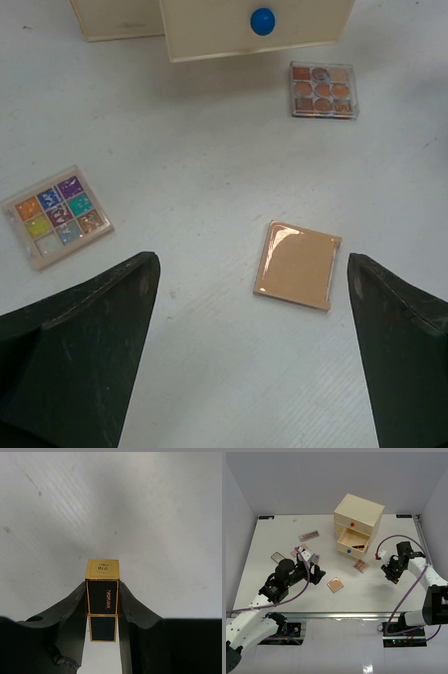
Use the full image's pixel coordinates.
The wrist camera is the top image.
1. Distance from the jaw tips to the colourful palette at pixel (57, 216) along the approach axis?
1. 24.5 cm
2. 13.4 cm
2
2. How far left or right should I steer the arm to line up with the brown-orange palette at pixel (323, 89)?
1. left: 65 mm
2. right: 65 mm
2
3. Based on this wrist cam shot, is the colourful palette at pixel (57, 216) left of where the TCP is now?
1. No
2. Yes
2
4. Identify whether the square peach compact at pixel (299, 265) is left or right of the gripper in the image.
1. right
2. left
1
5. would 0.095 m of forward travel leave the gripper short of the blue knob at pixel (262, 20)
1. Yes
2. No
1
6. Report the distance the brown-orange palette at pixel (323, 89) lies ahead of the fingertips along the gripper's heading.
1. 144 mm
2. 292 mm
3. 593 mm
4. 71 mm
2
